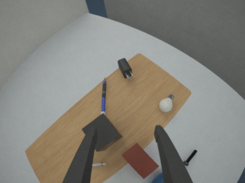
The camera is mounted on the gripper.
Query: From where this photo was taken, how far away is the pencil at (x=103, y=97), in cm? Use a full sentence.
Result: The estimated depth of the pencil at (x=103, y=97) from the camera is 30.0 cm.
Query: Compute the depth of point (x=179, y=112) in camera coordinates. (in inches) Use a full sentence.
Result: The range from the camera to point (x=179, y=112) is 10.6 in.
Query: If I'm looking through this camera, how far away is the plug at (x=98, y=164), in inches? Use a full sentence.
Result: The distance between the lens and the plug at (x=98, y=164) is 8.9 in.
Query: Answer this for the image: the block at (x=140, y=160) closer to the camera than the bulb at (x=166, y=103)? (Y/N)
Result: Y
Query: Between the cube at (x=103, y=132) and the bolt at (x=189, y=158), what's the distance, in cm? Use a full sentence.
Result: The distance separating the cube at (x=103, y=132) and the bolt at (x=189, y=158) is roughly 20.5 cm.
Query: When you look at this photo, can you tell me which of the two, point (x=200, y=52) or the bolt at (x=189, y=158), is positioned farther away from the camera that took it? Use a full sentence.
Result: Of point (x=200, y=52) and the bolt at (x=189, y=158), the one farther from the camera is point (x=200, y=52).
